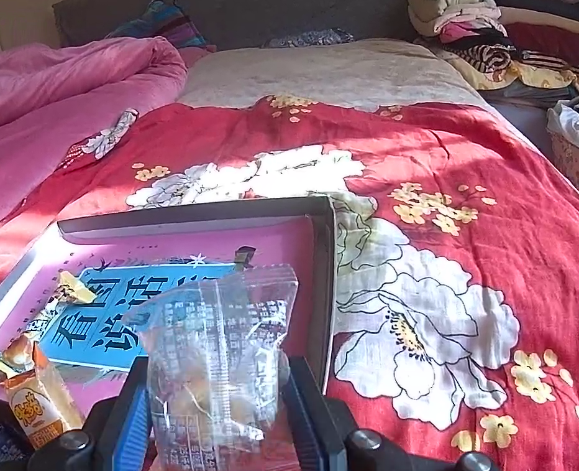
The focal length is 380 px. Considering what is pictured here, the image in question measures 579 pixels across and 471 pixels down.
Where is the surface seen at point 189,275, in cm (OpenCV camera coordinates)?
(-8.4, 3.3, 31.0)

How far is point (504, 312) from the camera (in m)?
0.23

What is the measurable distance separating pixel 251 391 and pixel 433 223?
0.29 metres

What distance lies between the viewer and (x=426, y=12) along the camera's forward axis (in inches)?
57.91

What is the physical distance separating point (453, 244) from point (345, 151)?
0.759 ft

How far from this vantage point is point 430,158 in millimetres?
464

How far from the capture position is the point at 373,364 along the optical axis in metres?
0.22

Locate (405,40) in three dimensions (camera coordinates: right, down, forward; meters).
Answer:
(0.639, -1.010, 1.749)

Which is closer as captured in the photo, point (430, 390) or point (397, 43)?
point (430, 390)

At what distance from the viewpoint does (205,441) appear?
89 millimetres

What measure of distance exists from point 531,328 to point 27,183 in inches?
26.40

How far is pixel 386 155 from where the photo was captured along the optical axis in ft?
1.56

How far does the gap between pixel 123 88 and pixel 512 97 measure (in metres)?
1.38

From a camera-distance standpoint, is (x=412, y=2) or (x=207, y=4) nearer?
(x=412, y=2)

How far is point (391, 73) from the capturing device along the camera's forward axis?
0.97 m

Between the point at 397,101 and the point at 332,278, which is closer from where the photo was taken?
the point at 332,278

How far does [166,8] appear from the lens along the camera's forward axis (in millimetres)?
1739

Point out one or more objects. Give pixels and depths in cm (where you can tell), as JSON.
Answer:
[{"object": "red quilt", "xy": [537, 300], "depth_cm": 23.4}, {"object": "clear snack packet", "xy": [220, 363]}]
